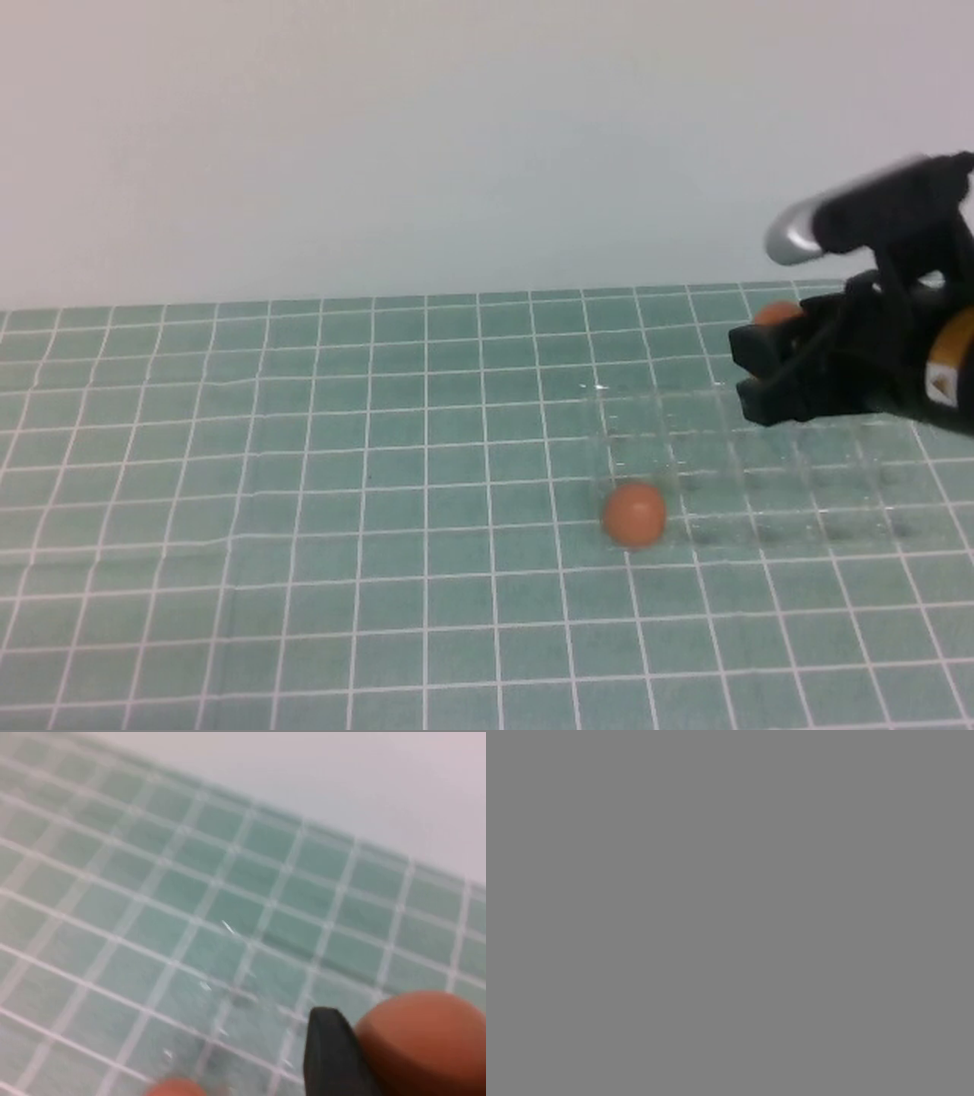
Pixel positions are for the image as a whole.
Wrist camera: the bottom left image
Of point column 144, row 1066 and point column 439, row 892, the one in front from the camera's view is point column 144, row 1066.
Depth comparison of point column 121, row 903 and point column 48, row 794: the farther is point column 48, row 794.
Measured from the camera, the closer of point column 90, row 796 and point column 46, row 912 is point column 46, row 912.
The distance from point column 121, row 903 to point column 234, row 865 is 10 centimetres.
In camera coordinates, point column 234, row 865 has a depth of 41 centimetres.
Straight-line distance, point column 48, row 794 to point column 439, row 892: 37 centimetres.
